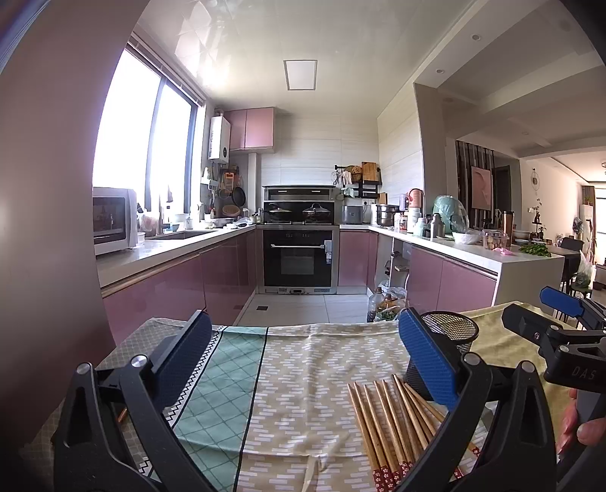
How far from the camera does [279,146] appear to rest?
288.2cm

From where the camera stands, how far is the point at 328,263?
2.552 meters

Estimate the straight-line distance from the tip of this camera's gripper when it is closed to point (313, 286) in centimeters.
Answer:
250.8

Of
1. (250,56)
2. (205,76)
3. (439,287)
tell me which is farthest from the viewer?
(205,76)

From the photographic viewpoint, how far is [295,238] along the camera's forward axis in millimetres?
2511

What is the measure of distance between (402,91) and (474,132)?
176.2cm

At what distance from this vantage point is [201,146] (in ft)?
7.114

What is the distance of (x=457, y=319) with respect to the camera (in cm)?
26.5

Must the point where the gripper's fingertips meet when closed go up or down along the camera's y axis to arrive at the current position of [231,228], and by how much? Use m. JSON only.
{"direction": "up", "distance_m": 0.172}

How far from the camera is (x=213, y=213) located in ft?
7.619

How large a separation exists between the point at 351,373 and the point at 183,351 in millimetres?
290

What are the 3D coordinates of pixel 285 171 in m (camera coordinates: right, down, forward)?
(-0.254, -0.958, 2.933)

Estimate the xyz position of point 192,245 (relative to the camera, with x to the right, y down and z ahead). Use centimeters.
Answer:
(-54.5, 0.3, 103.8)

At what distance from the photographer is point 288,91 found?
2.178 m

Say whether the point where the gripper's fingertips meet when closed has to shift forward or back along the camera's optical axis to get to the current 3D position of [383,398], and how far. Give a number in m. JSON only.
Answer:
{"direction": "forward", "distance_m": 0.109}

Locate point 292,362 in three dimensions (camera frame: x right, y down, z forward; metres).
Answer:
(-0.020, 0.181, 0.329)

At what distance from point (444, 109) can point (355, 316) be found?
9.282 feet

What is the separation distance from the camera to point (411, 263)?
1.435 meters

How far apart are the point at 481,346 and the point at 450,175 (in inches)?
136.63

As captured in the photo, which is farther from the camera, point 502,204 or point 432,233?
point 502,204

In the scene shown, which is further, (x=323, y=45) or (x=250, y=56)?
(x=250, y=56)

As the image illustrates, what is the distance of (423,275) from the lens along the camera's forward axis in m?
1.257

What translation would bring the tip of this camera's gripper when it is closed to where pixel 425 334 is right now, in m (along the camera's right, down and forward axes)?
(0.049, 0.001, -0.050)

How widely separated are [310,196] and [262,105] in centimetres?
133.5

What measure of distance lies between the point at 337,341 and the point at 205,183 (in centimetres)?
231.8

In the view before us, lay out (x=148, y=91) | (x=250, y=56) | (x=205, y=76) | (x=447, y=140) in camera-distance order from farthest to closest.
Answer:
(x=447, y=140) → (x=205, y=76) → (x=250, y=56) → (x=148, y=91)
